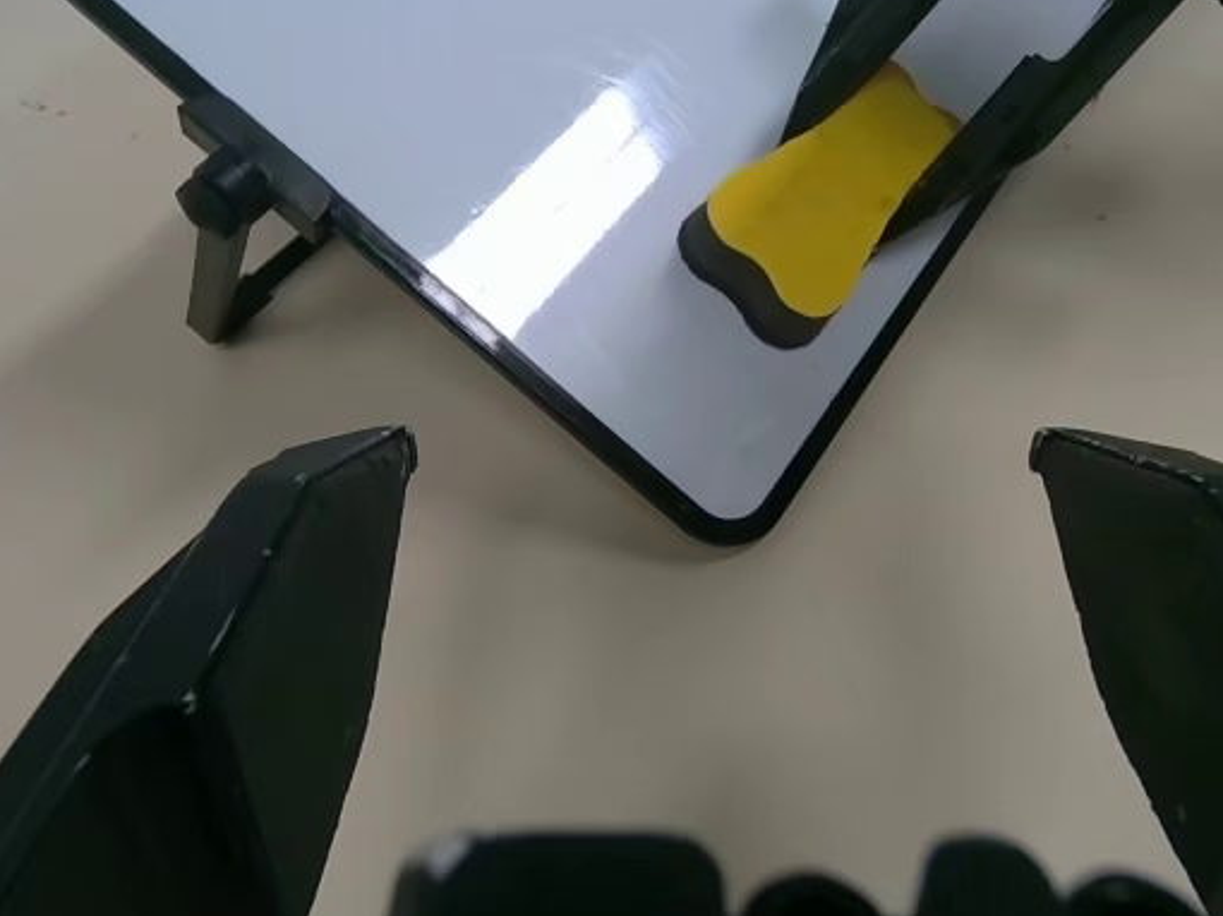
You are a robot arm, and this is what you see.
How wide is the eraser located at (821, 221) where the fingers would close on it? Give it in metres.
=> 0.029
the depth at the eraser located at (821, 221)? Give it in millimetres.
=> 195
